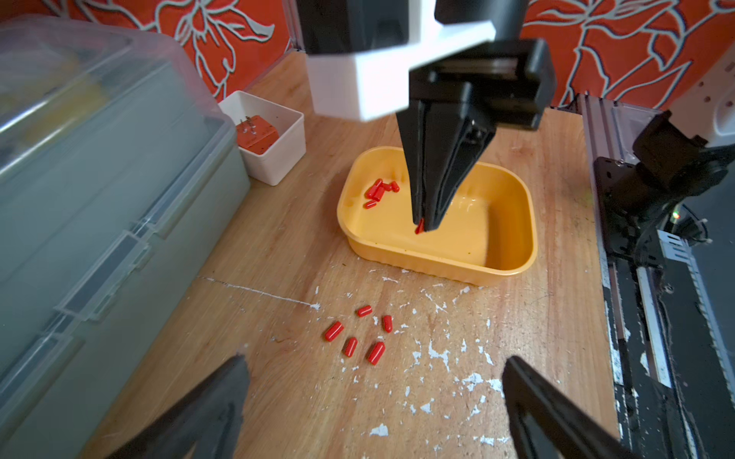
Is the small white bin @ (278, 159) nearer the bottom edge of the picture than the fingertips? No.
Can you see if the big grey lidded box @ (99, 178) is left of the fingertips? yes
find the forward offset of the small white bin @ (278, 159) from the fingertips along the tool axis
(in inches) The small white bin @ (278, 159) lies ahead of the gripper tips, along the gripper axis, by 13.3 in.
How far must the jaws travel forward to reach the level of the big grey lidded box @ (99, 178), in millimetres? The fingertips would draw even with the big grey lidded box @ (99, 178) after a forward move of 152 mm.
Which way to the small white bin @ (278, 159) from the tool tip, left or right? To bring the tool in line with the small white bin @ (278, 159), nudge it left.
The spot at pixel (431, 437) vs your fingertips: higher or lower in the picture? The spot at pixel (431, 437) is lower in the picture.
